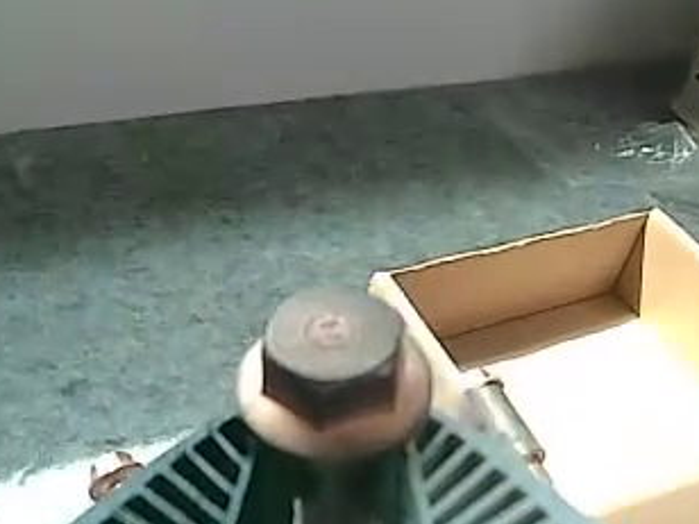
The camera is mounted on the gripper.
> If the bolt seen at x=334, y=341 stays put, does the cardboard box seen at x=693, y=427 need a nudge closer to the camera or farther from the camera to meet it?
closer
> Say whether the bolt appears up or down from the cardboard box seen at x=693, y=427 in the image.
up
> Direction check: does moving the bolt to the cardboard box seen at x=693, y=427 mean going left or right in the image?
right
